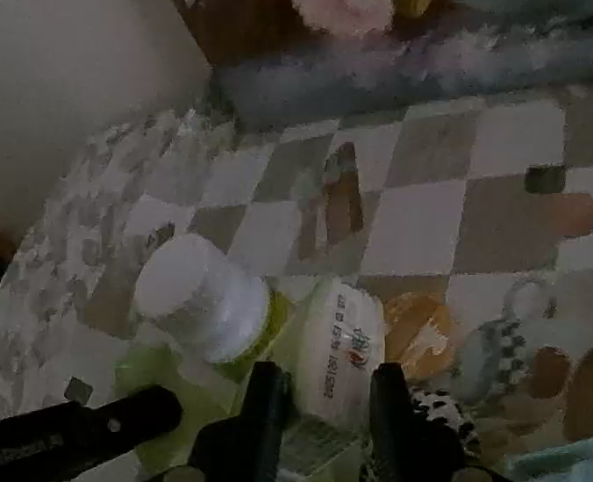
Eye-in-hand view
- In this picture, how far from the camera is the point at (x=530, y=115) (inches)? Round it.
- roughly 13 inches
- Range to the point at (x=167, y=4) (inches)? Round it.
- roughly 21 inches
- Could you estimate how far the point at (x=146, y=118) is from the camera (inches)? Round it.
- roughly 27 inches
- What's the spatial distance between the point at (x=90, y=51) and the point at (x=530, y=115) (inches)? Round it.
- roughly 21 inches
- Identify whichever of the point at (x=5, y=233) and the point at (x=97, y=97) lies farther from the camera.
- the point at (x=5, y=233)
